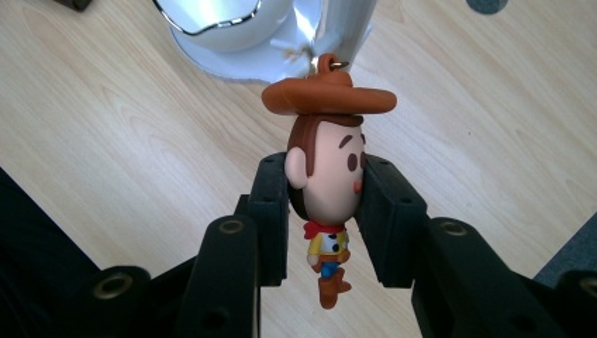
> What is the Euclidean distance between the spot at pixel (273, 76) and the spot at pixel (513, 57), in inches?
Roughly 10.4 in.
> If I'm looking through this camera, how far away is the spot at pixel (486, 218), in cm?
Roughly 32.9 cm.
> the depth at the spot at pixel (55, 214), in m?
Roughly 0.331 m.
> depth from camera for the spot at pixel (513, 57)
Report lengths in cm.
Roughly 33.6 cm.
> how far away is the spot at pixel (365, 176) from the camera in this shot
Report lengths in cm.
Roughly 9.6 cm.
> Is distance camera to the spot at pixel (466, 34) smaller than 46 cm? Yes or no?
Yes.
